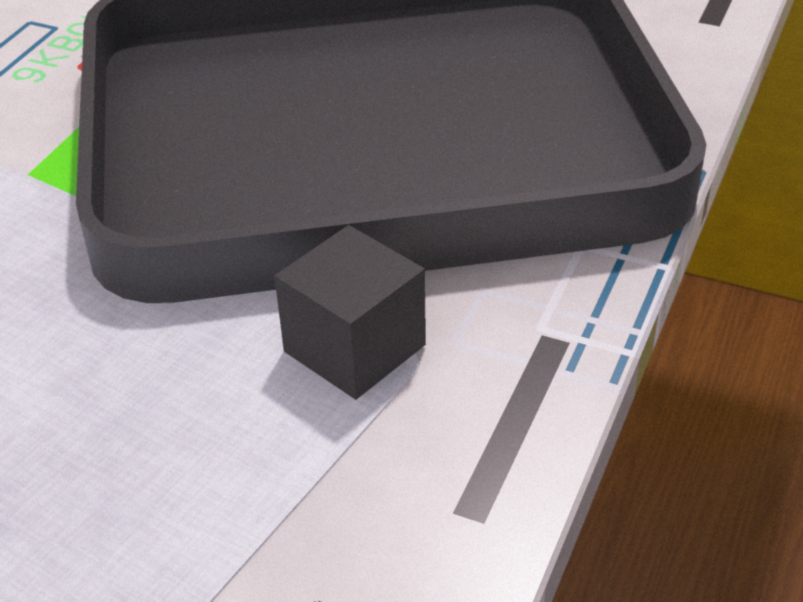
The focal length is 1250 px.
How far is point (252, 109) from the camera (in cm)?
66.4
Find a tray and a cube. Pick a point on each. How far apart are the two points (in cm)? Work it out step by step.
Tray: pixel (369, 135), depth ≈ 64.3 cm
Cube: pixel (352, 310), depth ≈ 48.7 cm
Offset across the image ≈ 8.9 cm
Depth offset = 64.3 − 48.7 = 15.6 cm
Total distance = √(offset across the image² + depth offset²) = √(8.9² + 15.6²) = 18.0 cm
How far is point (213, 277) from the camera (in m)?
0.551
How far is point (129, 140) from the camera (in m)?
0.645
